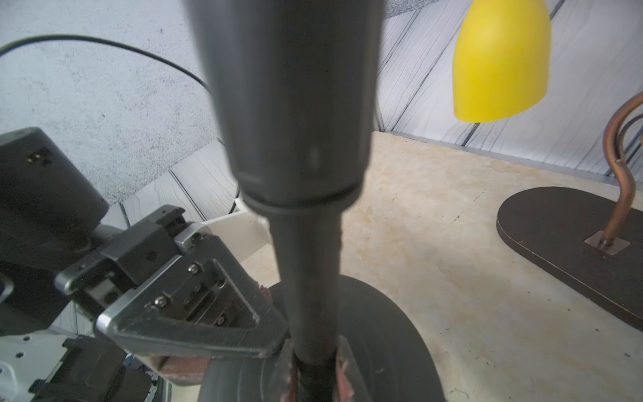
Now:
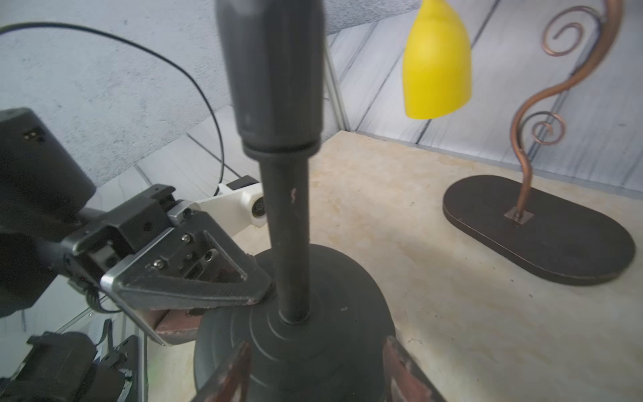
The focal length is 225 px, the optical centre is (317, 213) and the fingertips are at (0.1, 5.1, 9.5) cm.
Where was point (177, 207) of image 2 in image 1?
[186, 231]
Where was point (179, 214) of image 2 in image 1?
[186, 240]
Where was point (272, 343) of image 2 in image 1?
out of view
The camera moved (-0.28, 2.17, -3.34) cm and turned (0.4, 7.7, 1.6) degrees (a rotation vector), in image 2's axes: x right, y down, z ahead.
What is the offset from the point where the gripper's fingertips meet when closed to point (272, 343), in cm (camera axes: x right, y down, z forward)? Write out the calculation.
Match in image 1: out of view, so can't triangulate
Estimated depth ≈ 11.8 cm
Right of the camera ≈ -2.4 cm
Down from the camera ≈ 6.3 cm
Offset = (right, down, depth) - fingertips = (-2.4, 6.3, 11.8) - (0.1, 5.1, 9.5) = (-2.5, 1.2, 2.3) cm
Between the fingers? no
